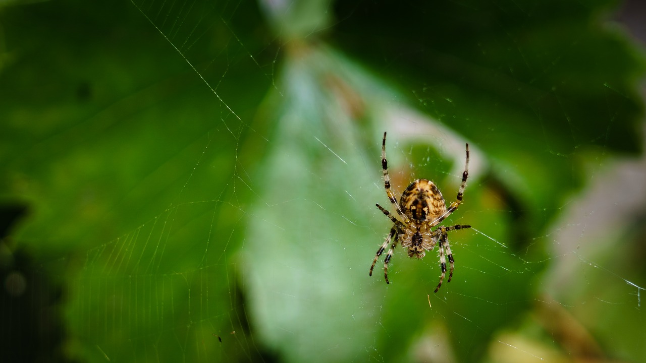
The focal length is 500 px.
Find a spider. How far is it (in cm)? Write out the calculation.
Position in the image: (420, 219)
Edge pixels: (385, 132), (434, 291)
Span in pixels = √((434 − 385)² + (291 − 132)²) = 166 px
True span ≈ 2.5 cm
Distance from the camera = focal length × true span ÷ span in pixels = 500 × 2.5 ÷ 166 = 7.5 cm
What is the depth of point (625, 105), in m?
0.07
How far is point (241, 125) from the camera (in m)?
0.06
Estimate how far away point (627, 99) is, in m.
0.07
